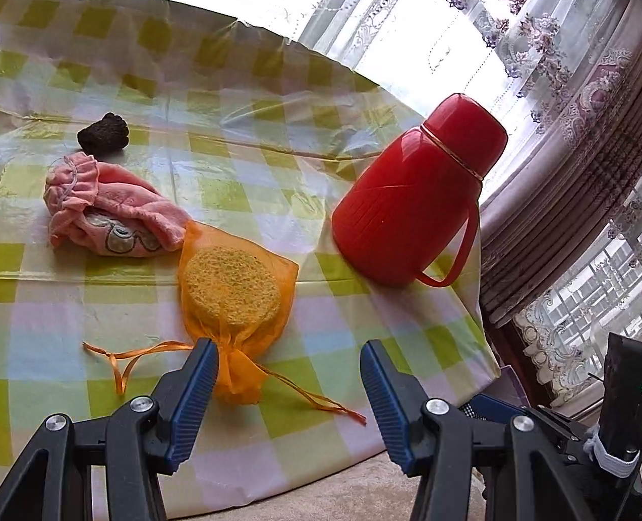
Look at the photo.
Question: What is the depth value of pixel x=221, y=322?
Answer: About 20 centimeters.

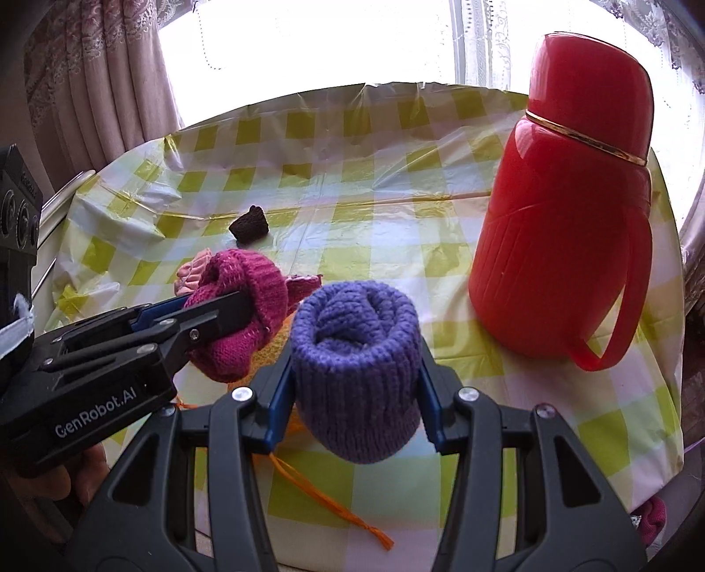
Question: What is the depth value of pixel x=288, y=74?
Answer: About 49 centimeters.

